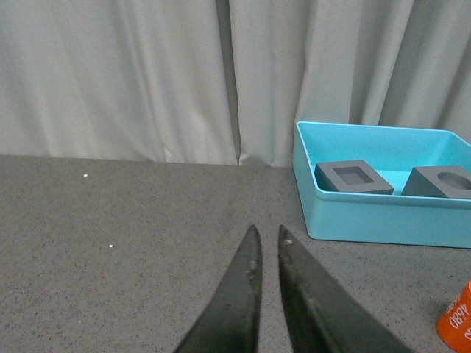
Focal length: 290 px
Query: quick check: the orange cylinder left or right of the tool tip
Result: right
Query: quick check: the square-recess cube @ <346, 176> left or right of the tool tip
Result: right
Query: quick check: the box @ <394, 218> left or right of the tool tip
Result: right
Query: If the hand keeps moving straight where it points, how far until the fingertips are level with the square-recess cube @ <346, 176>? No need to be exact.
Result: about 0.35 m
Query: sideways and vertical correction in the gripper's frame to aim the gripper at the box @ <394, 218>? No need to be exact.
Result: 0.22 m right and 0.19 m down
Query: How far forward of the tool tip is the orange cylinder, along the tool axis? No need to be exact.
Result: about 0.12 m
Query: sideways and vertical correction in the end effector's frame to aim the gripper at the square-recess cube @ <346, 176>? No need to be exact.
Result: 0.18 m right and 0.17 m down
